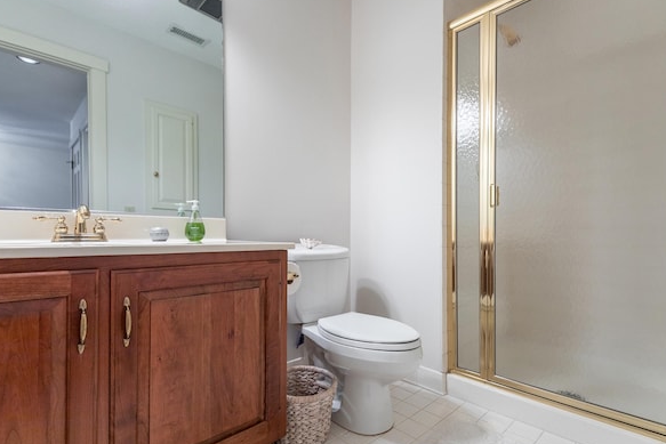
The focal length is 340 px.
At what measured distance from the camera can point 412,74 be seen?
6.28ft

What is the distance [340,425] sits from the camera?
1.44 metres

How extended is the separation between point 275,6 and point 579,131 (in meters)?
1.60

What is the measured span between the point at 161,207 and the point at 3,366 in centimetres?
82

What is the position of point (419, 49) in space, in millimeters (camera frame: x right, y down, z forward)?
(474, -942, 1888)

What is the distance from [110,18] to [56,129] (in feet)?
1.62

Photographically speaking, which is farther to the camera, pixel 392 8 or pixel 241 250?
pixel 392 8

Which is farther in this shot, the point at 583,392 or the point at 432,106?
the point at 432,106

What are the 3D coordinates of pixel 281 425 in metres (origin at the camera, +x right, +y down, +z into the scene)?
(-0.18, 0.71, 1.18)

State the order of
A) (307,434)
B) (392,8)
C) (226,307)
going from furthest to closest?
(392,8) > (307,434) > (226,307)

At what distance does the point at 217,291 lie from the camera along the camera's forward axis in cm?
102

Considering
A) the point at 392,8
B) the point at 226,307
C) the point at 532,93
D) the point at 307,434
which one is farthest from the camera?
the point at 392,8

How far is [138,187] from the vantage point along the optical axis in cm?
137

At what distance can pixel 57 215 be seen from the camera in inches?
46.2

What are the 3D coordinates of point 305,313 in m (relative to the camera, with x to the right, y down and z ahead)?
(-0.12, 0.41, 1.55)

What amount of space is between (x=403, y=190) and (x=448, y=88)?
0.57 metres

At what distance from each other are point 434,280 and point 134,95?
160cm

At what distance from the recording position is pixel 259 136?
5.81 ft

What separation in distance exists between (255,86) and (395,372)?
148cm

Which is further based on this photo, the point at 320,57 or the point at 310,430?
the point at 320,57

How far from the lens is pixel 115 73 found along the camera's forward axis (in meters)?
1.35

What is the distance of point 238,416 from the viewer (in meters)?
1.06

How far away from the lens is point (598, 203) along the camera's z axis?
1420mm
